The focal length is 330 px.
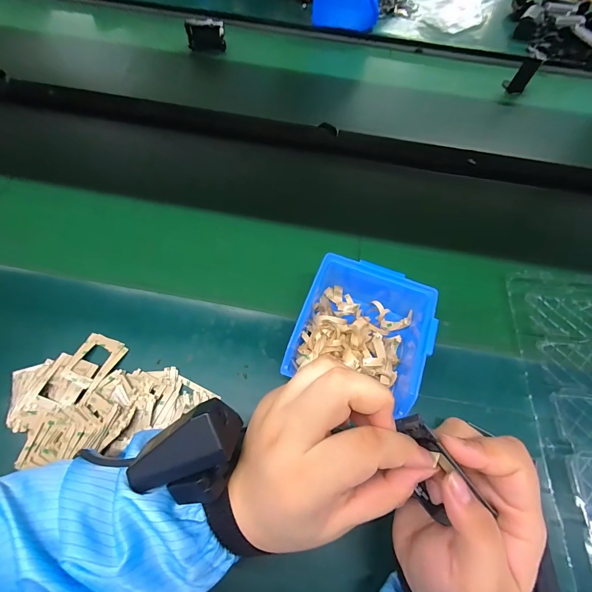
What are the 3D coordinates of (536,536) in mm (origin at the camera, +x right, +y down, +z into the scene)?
(131, 131, 178)

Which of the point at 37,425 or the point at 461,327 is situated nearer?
the point at 37,425

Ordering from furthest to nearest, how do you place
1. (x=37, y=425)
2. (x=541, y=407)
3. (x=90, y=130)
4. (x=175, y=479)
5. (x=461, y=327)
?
(x=90, y=130)
(x=461, y=327)
(x=541, y=407)
(x=37, y=425)
(x=175, y=479)

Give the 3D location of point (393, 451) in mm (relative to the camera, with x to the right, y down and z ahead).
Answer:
(48, 77, 161)

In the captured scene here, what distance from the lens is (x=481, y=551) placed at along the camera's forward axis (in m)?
0.17

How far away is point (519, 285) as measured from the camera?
1.308ft

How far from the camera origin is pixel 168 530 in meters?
0.19

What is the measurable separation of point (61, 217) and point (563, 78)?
41.69 inches

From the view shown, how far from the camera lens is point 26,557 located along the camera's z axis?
0.618 feet

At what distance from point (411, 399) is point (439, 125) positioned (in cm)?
67.5

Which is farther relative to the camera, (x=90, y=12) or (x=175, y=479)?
(x=90, y=12)

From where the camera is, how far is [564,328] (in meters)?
0.38

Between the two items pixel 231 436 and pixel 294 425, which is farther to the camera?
pixel 231 436

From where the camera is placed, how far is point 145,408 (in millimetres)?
314

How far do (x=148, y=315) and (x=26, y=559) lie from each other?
0.22 metres

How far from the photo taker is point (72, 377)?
32.6 centimetres

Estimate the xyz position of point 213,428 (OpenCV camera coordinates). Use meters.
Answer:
(-0.047, 0.075, 0.185)

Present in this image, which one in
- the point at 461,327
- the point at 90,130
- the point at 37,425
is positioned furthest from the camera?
the point at 90,130

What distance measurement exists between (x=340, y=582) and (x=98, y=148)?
2.530 ft

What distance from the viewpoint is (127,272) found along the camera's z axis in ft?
2.57

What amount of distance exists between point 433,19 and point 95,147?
758 millimetres

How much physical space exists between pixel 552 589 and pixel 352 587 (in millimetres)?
146

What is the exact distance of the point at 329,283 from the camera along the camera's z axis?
382 millimetres
